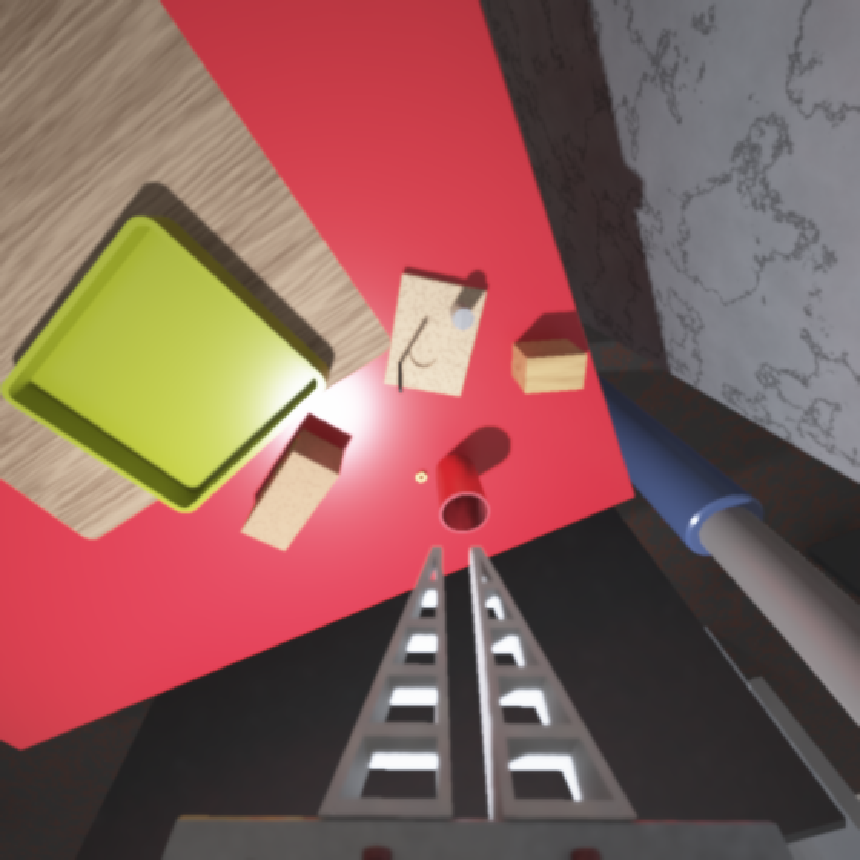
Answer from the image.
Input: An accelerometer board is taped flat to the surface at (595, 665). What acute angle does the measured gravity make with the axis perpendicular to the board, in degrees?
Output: 90 deg
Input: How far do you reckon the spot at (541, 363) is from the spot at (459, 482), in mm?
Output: 128 mm
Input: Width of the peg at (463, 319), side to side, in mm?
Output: 17 mm
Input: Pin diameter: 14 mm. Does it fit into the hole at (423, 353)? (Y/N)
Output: Y
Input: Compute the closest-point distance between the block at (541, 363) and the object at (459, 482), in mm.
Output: 95 mm
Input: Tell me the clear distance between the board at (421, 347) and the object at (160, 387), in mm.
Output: 50 mm
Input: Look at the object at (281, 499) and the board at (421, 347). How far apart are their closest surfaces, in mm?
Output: 86 mm
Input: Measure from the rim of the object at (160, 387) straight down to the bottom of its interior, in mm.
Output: 24 mm
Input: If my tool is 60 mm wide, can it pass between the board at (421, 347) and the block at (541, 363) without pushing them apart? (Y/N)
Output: N
